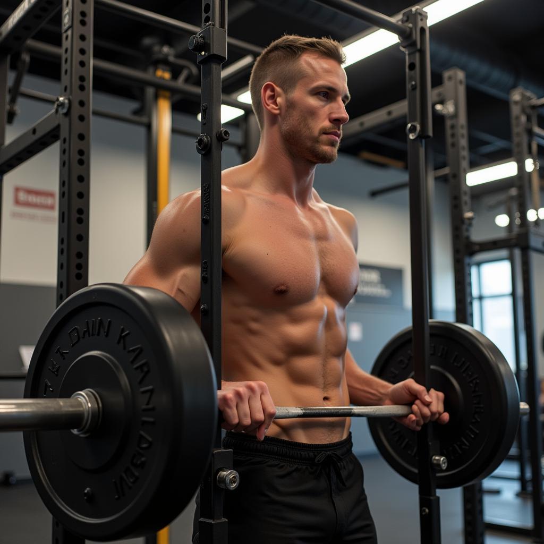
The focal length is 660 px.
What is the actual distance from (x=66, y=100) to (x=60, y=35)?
4263 millimetres

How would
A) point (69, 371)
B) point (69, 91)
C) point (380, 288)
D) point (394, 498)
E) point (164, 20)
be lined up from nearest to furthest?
point (69, 371), point (69, 91), point (164, 20), point (394, 498), point (380, 288)

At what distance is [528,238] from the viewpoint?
368cm

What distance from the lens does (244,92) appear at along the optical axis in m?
3.58

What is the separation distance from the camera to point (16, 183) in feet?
20.0

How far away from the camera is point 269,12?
17.5 ft

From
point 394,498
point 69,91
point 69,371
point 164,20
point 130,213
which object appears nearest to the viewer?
point 69,371

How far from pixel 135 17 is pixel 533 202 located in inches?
112

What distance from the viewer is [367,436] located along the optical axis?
321 inches

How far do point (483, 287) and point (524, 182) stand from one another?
20.8 feet

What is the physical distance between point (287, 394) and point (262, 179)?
61 centimetres

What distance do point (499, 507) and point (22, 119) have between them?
209 inches

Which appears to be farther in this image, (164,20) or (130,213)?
(130,213)

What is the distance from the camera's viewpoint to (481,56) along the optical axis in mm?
5590

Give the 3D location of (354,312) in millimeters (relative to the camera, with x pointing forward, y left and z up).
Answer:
(8242, -1025, -501)

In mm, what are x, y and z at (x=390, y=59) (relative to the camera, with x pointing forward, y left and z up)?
(6164, -1109, 1987)

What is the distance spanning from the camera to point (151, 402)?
1121 mm

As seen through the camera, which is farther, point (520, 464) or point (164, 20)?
point (520, 464)

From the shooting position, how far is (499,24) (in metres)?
5.71

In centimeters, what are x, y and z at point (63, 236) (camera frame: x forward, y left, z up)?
(175, 55, 9)

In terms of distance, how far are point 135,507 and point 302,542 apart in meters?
0.60

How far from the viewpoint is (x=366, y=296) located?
340 inches
